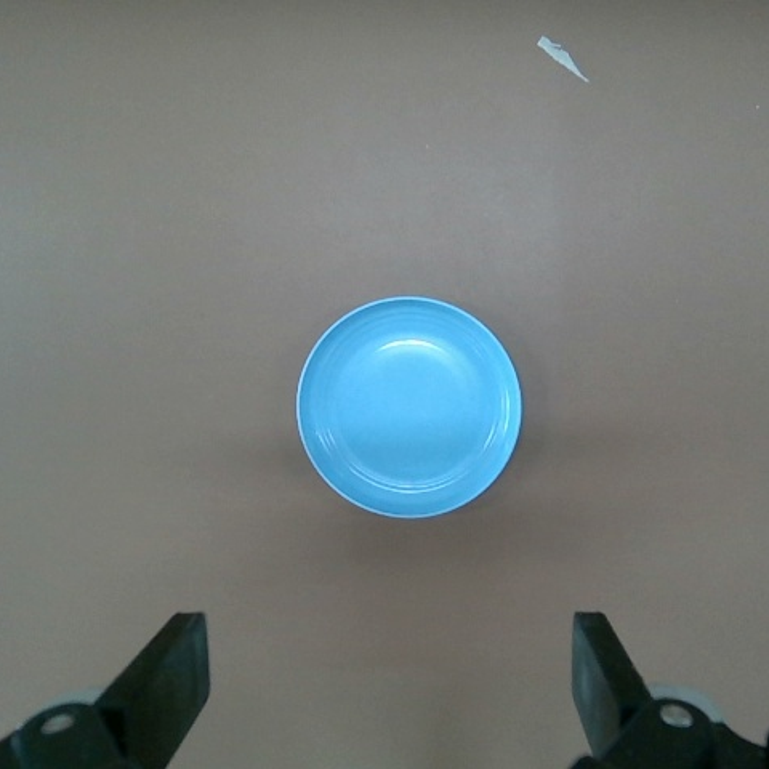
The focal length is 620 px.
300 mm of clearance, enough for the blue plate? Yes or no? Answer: Yes.
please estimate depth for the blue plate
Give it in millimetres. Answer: Roughly 562 mm.
